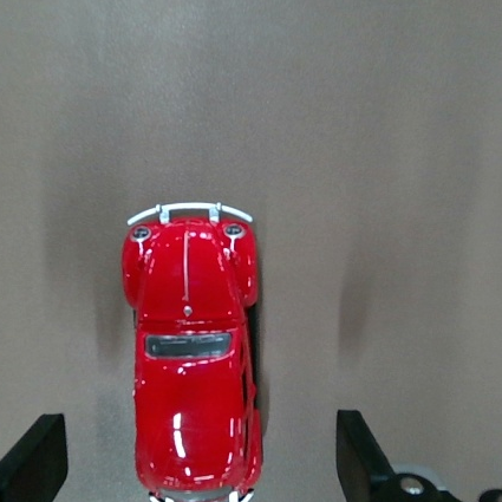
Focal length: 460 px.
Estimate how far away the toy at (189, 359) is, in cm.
14.8
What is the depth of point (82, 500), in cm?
18.1
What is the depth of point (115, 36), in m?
0.16
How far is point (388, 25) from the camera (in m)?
0.16
